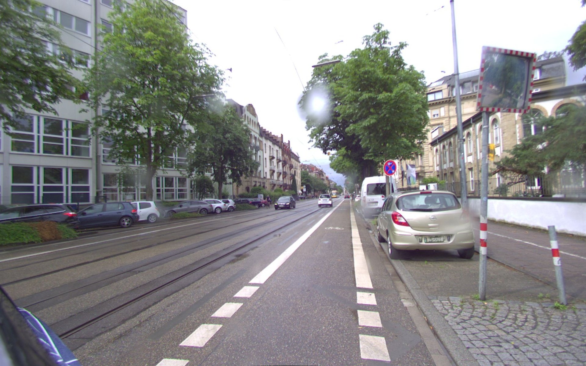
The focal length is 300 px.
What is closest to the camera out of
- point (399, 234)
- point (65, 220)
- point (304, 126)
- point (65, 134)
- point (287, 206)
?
point (399, 234)

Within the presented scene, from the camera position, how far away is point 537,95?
3.84 meters

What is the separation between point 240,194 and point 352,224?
40.7 m

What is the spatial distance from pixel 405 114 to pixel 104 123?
2321cm

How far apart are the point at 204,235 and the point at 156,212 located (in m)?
10.4

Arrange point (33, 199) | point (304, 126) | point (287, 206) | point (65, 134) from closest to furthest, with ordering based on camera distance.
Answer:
point (33, 199), point (65, 134), point (304, 126), point (287, 206)

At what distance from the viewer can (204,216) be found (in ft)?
81.7

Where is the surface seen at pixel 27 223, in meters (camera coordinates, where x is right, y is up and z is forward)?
(-10.31, -1.61, 12.05)

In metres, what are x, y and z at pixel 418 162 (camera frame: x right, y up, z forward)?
(22.92, 3.38, 53.67)

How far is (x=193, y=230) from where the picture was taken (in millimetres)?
13809

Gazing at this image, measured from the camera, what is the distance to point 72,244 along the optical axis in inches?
435

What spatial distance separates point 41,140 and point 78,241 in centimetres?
1591

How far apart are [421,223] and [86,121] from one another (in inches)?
939

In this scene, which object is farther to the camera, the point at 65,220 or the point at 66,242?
the point at 65,220

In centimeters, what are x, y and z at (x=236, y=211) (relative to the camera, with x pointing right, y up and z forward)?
(-609, -330, 3547)

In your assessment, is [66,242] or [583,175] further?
[583,175]

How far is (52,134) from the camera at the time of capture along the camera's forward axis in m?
27.1

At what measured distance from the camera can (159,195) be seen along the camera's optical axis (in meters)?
37.0

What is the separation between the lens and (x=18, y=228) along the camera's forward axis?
11574 millimetres

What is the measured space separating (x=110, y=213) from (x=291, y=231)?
432 inches

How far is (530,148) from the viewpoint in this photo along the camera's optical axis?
660 inches

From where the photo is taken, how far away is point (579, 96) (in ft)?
67.2

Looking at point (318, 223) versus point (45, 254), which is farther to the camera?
point (318, 223)
